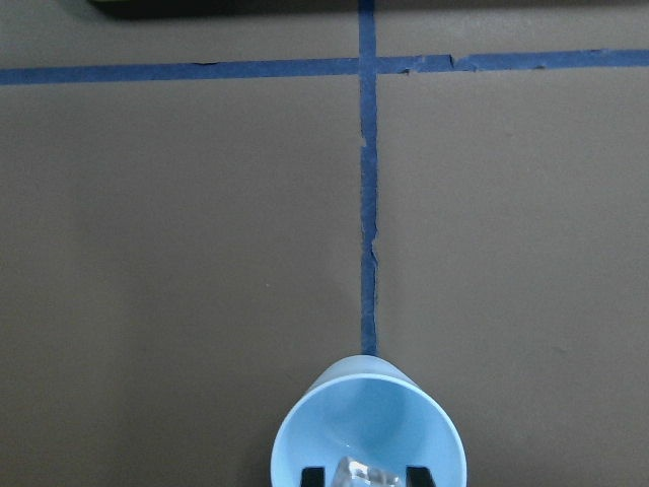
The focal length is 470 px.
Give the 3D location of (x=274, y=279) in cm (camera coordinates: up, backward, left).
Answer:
(-2.2, -27.1, 3.0)

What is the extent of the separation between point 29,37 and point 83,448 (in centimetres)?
24.8

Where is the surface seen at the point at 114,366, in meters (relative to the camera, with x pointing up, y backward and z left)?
(-0.073, -0.275, 0.124)

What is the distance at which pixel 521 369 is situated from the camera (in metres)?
0.263

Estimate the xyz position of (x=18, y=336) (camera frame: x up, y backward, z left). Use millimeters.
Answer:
(-56, -278, 182)

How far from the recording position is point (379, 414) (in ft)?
0.854

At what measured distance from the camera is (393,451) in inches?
9.92

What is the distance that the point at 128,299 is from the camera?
0.275 meters

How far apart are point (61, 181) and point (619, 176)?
0.322m

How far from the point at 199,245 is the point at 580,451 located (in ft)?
0.804

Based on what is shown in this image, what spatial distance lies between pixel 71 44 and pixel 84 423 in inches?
8.87

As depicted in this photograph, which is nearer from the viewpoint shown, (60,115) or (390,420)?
(390,420)

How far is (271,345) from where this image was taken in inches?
10.64

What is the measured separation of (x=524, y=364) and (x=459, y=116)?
14.5 cm

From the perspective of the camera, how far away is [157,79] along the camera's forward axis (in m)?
0.276

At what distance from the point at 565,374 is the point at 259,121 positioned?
0.225m

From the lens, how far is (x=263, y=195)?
0.893ft

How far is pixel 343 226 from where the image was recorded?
0.884 feet

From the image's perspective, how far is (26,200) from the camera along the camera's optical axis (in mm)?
279
